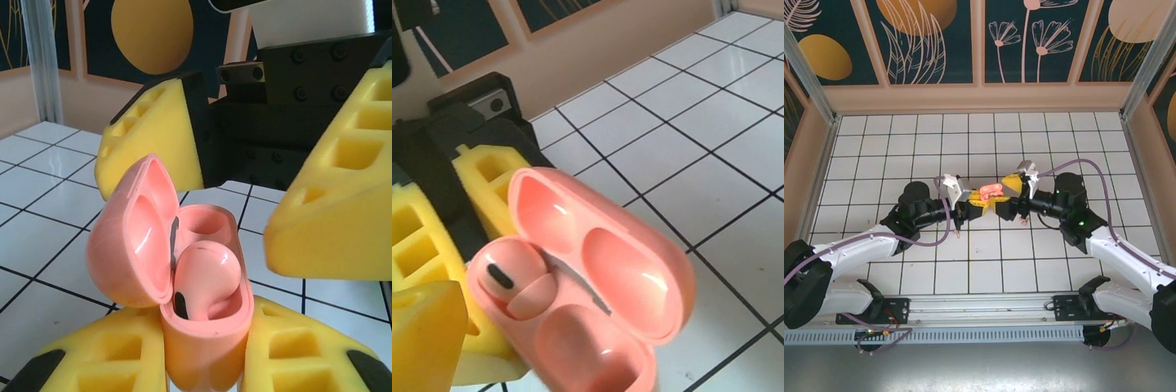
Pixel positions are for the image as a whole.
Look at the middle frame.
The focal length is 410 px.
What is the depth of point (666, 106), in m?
0.60
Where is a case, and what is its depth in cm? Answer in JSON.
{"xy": [572, 346], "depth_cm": 9.6}
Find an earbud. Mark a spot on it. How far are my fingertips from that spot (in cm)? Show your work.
Where the fingertips would meet: at (627, 299), depth ≈ 9.3 cm
Earbud: at (510, 281), depth ≈ 10.2 cm
Ahead = object depth − fingertip depth = 10.2 − 9.3 = 0.9 cm
Right of the fingertips ≈ -2.9 cm
Down from the fingertips ≈ -0.1 cm
Total distance = √(ahead² + right² + down²) = √(0.9² + (-2.9)² + (-0.1)²) = 3.0 cm
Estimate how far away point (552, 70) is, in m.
0.75
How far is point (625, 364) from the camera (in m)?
0.09
